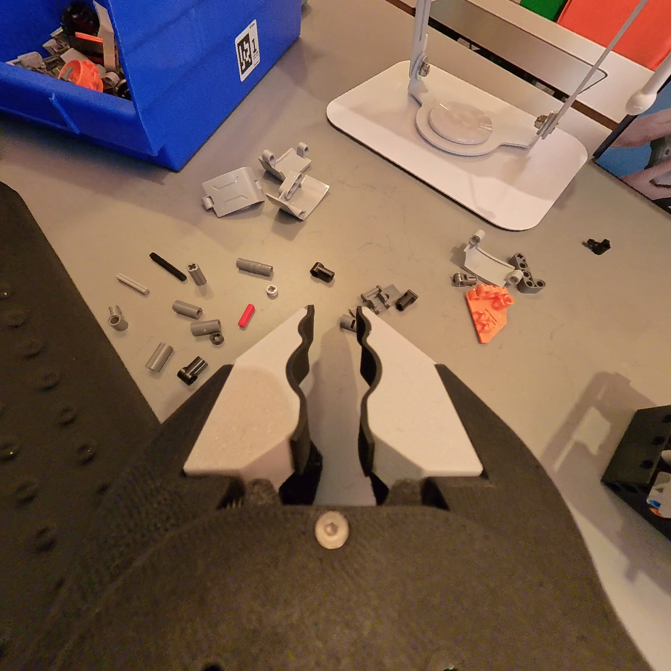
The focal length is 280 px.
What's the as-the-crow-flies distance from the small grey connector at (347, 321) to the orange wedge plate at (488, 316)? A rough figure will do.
10 cm

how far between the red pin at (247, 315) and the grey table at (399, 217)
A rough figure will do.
15 cm

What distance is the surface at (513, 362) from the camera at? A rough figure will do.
18 cm

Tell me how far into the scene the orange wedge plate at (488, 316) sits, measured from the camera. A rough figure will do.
19 cm

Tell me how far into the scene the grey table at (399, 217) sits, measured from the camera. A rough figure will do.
23 cm

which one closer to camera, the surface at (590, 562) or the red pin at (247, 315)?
The surface at (590, 562)

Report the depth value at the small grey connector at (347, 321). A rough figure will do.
18 cm

